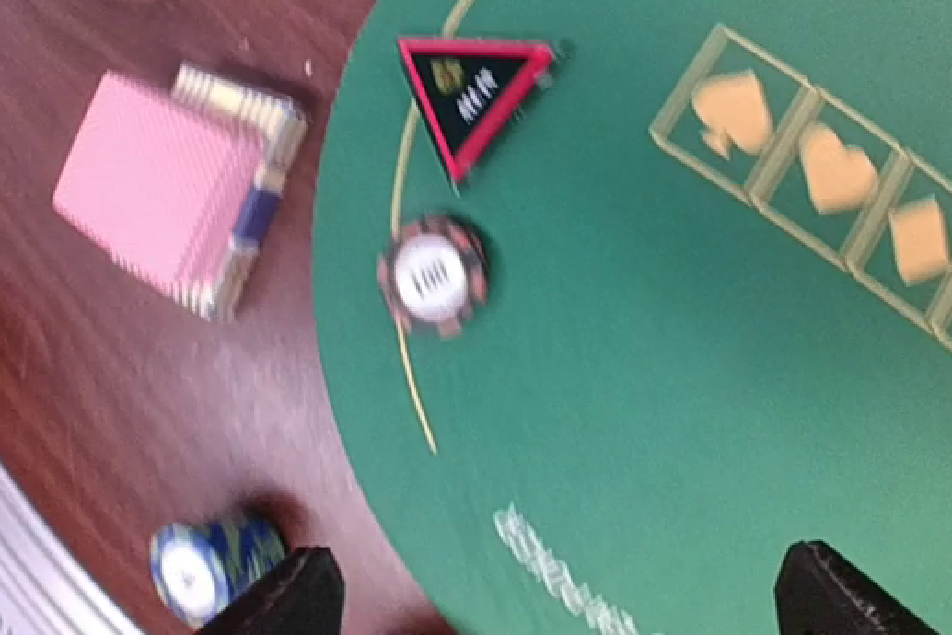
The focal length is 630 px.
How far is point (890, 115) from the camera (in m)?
0.222
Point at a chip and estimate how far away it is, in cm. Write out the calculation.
Location: (433, 271)
Edge pixels: (432, 216), (432, 328)
Span in pixels = 328 - 216 = 112 px
Real span ≈ 4.1 cm
Distance from the camera = focal length × real span / span in pixels = 630 × 4.1 / 112 = 23.1 cm
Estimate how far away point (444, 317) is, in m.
0.220
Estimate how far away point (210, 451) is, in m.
0.237
